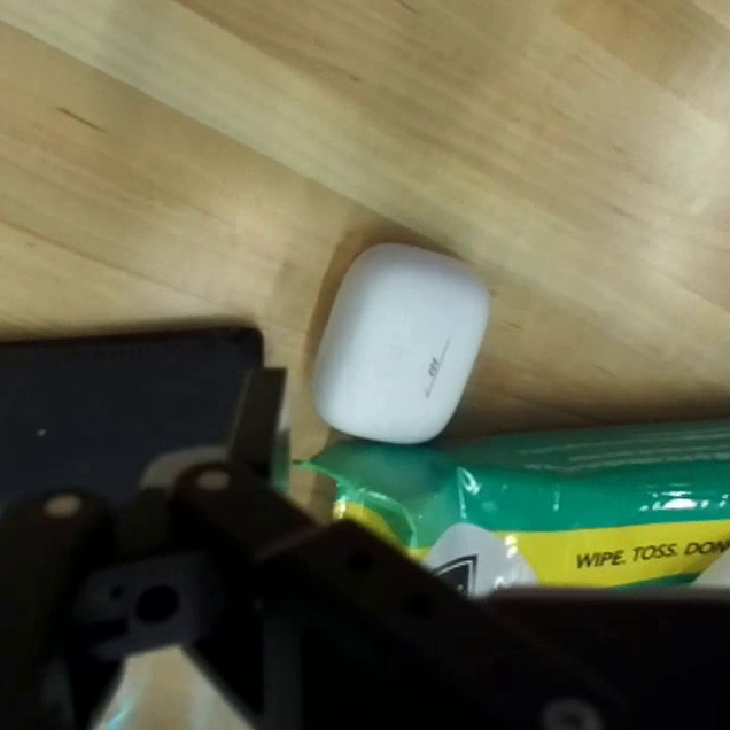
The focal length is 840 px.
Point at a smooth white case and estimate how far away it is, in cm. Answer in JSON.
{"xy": [408, 315], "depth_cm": 24.9}
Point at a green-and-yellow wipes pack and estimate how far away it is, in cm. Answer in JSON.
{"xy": [591, 507], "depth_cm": 26.6}
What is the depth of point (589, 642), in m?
0.089
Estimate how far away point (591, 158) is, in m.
0.279
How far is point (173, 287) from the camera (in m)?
0.260
